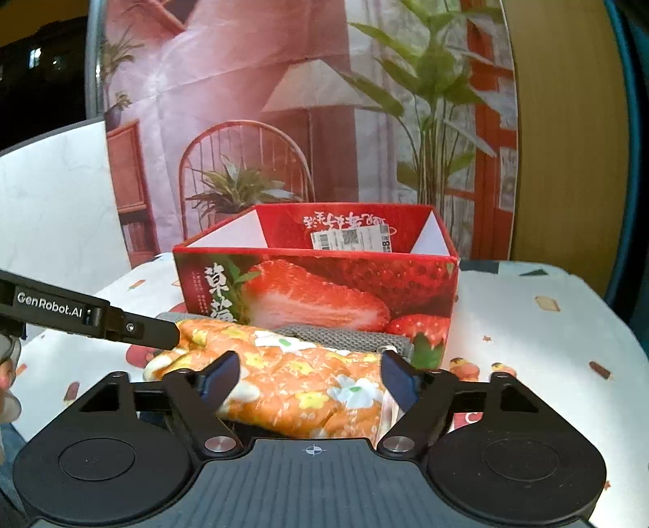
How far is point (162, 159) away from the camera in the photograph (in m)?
0.791

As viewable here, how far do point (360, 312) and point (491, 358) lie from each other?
17.5 centimetres

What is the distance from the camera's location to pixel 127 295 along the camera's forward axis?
52.0 centimetres

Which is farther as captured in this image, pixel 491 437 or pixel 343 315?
pixel 343 315

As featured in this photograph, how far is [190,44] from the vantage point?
609mm

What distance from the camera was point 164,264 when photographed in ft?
2.122

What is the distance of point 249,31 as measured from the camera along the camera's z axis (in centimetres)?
57.0

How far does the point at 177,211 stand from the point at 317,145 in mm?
481

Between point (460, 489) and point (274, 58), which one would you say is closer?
point (460, 489)

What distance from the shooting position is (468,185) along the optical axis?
61.3cm

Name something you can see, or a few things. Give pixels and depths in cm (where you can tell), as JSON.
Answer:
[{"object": "box", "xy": [316, 284], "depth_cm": 29.5}, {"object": "mitt", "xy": [292, 378]}, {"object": "grey cloth", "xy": [345, 337], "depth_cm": 29.4}]

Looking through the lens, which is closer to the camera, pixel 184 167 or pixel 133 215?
pixel 184 167

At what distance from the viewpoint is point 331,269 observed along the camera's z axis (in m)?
0.283

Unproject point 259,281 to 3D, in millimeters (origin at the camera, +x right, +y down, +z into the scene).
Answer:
(-56, -2, 313)

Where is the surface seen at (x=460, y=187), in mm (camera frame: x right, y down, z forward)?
(341, -223, 622)

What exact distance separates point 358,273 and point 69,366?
437 mm

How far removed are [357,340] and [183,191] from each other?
758 millimetres

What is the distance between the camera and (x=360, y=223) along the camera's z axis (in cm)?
48.2
